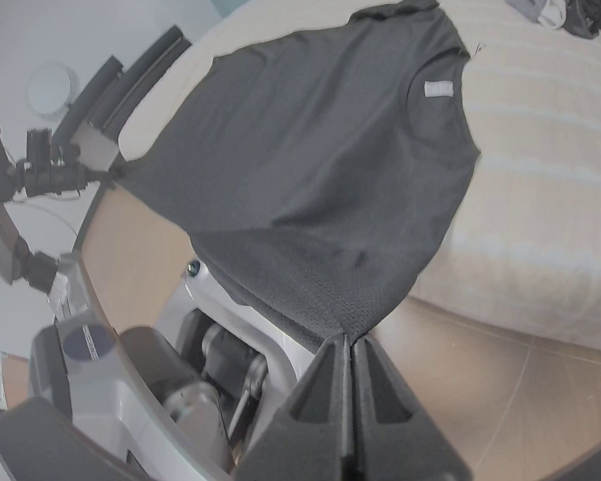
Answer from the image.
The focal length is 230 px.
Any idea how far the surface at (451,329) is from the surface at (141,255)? 145.5 cm or so.
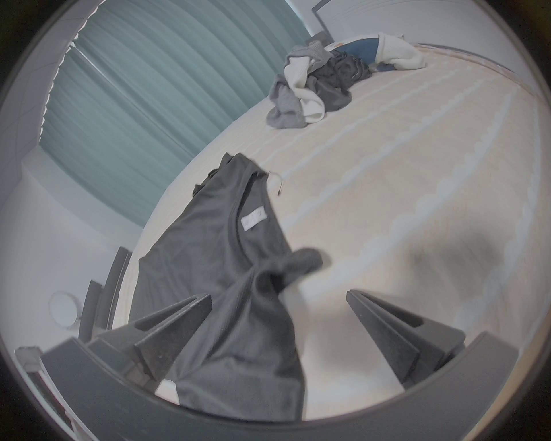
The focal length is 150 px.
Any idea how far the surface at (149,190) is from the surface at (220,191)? 205.2 cm or so.
